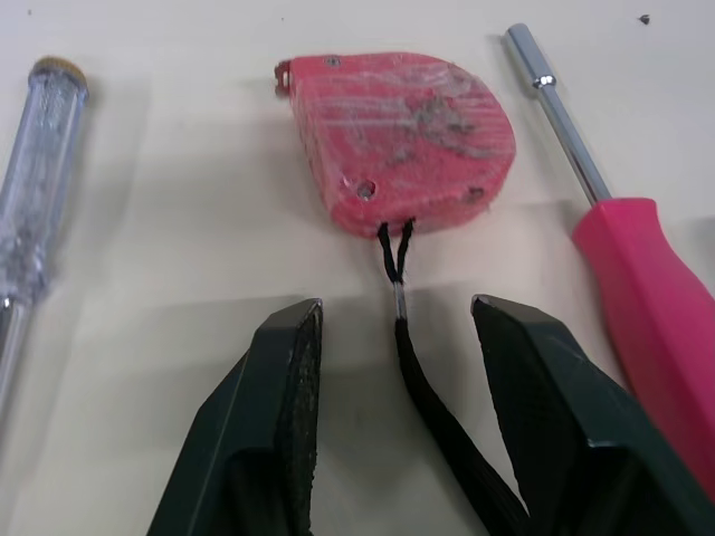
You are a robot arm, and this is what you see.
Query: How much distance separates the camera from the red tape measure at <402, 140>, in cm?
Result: It's about 12cm away.
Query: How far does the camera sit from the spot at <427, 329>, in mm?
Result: The camera is 108mm from the spot at <427, 329>.
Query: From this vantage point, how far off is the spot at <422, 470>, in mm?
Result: About 92mm.
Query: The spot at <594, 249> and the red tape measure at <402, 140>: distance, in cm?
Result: Best guess: 6cm.
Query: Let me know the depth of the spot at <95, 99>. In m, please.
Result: Close to 0.13m.
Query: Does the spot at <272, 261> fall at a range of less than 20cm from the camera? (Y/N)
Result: Y
